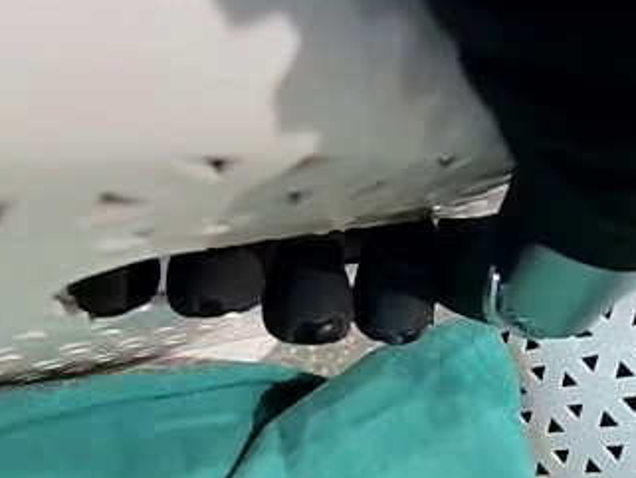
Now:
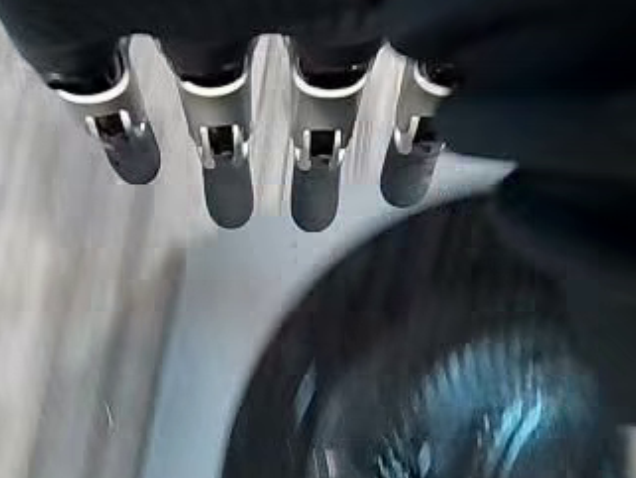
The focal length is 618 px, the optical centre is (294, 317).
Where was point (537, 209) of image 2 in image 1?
on the gripper
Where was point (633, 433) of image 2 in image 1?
on the gripper
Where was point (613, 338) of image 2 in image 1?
on the gripper
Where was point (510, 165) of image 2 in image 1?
on the gripper
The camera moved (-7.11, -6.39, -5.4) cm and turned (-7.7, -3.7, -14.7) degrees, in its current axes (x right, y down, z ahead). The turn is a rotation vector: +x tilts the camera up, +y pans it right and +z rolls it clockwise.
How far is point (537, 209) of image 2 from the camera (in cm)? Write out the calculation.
Match in image 1: it moves with the camera, so can't triangulate
Depth ≈ 6.6 cm
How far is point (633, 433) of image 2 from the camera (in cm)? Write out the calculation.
Match in image 1: it moves with the camera, so can't triangulate
Depth ≈ 7.4 cm
